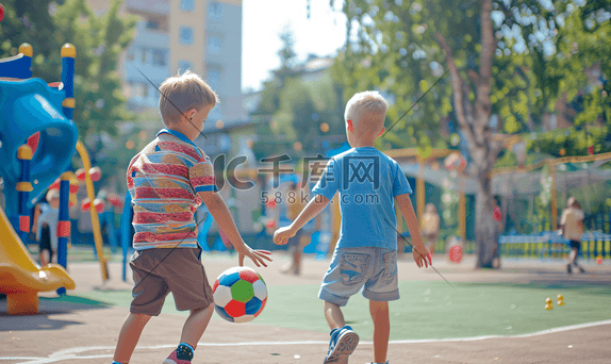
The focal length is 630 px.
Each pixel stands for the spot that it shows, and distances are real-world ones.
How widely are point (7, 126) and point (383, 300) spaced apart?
6.60 metres

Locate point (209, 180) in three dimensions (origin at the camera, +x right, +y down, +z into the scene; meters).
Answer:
(-0.53, -0.01, 3.43)

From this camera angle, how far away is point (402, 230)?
24262 mm

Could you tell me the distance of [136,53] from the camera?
50704 mm

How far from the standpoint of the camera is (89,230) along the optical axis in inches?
1364

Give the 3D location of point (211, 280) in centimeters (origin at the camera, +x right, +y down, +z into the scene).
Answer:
(-173, 180, 1151)

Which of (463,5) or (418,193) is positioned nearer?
(463,5)

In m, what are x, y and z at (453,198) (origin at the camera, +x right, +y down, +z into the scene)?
(5.87, 0.65, 25.00)

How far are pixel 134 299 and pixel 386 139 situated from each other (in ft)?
103

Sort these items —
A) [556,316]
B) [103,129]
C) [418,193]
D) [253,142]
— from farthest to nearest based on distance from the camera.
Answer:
[253,142] > [103,129] > [418,193] > [556,316]

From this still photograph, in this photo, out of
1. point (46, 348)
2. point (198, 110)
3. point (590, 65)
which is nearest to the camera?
point (198, 110)

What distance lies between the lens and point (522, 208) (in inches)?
843

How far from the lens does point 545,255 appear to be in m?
20.0

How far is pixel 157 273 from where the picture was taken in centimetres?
337

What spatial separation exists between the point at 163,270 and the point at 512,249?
2041 cm

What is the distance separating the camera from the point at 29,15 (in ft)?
81.6

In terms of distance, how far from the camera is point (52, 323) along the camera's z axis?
20.1 feet

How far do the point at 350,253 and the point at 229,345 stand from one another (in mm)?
1901

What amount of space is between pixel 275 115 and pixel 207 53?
813 centimetres

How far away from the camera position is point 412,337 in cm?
569

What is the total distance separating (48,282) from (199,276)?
12.9 feet

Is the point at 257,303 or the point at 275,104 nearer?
the point at 257,303
